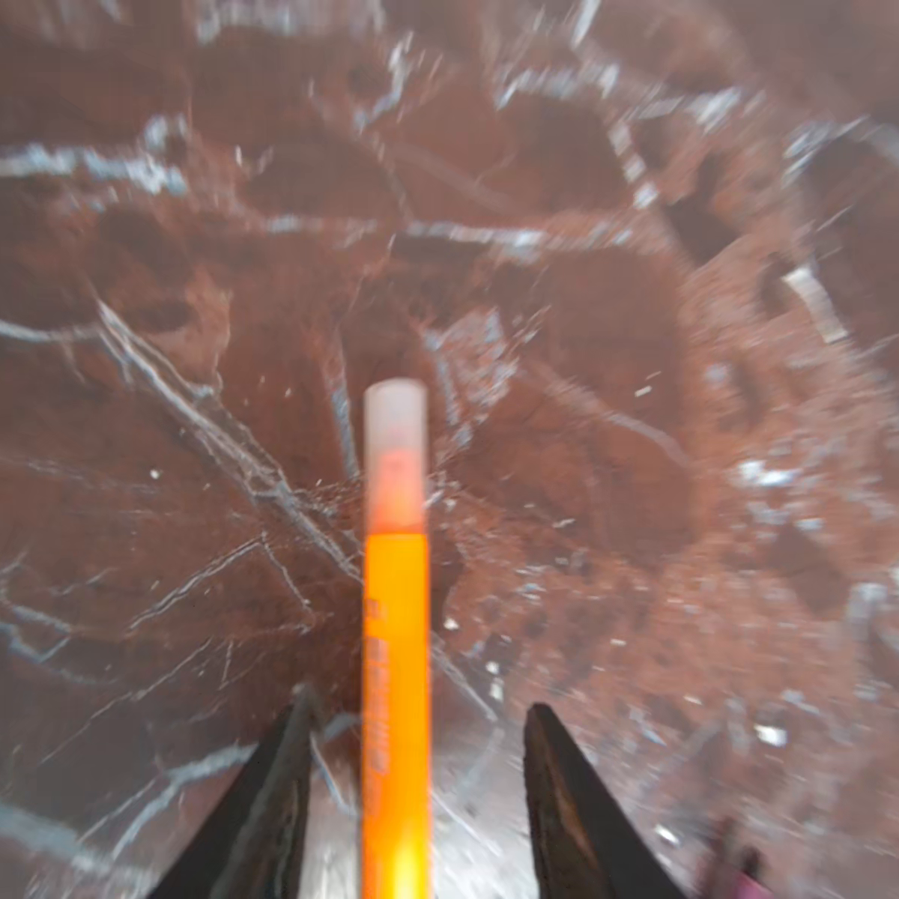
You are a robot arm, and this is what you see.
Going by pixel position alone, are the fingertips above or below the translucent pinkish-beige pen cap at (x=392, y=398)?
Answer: below
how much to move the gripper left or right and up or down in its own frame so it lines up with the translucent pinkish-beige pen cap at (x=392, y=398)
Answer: 5 mm left, 39 mm up
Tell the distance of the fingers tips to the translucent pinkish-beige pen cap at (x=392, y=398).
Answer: approx. 73 mm
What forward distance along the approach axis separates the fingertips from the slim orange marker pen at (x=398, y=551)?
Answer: approx. 33 mm
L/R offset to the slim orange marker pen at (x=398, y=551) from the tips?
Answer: 3 mm left
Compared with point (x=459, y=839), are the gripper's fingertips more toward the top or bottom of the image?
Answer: top
